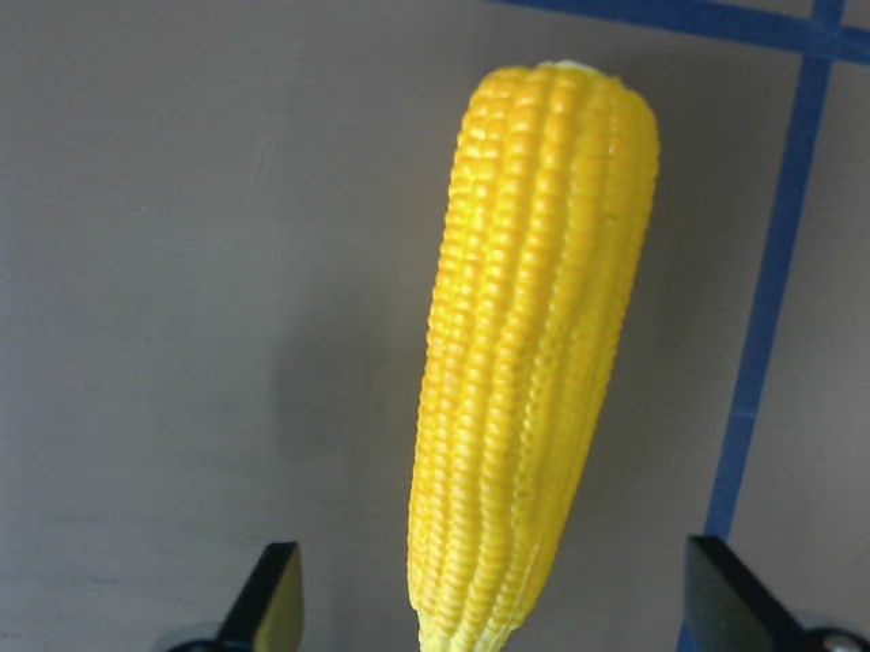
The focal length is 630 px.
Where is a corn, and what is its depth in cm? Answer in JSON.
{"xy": [558, 152], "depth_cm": 13.8}
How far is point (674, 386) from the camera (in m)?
0.204
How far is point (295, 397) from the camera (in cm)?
19.2
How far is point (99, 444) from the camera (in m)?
0.189
